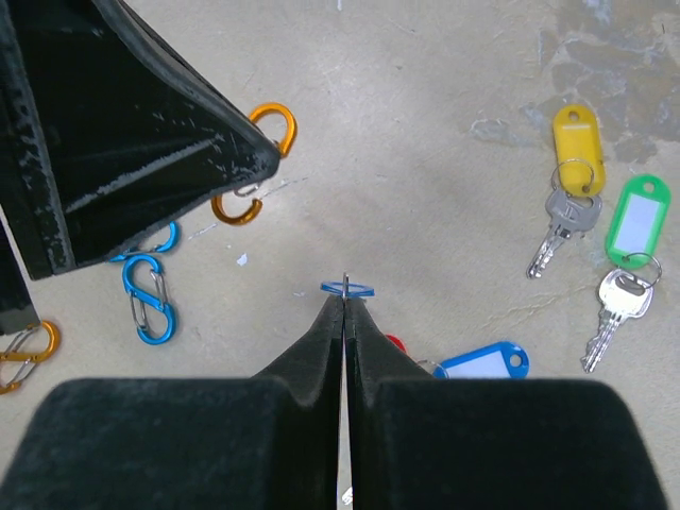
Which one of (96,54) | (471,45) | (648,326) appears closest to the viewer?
(96,54)

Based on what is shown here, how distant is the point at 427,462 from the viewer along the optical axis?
0.030m

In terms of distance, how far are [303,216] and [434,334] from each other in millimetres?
94

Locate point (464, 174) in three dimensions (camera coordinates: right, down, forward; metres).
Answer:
(0.062, -0.045, 0.220)

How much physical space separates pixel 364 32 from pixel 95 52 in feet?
0.604

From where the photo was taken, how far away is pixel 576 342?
0.206 meters

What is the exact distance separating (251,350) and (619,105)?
0.763ft

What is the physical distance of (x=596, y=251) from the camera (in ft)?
0.685

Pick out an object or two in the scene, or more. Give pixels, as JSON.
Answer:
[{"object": "red tag", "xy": [396, 342]}, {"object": "blue key tag", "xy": [352, 290]}]

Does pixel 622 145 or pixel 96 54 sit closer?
pixel 96 54

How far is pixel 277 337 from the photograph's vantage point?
22.4cm

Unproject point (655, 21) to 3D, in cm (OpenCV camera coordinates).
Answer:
(16.1, -12.5, 21.5)

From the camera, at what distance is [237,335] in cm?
22.7

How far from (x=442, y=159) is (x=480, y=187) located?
0.98 inches

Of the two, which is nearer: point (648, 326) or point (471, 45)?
point (648, 326)

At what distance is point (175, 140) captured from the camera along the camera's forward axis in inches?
4.59

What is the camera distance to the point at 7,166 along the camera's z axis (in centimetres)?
7.9

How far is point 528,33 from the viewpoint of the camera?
223 mm
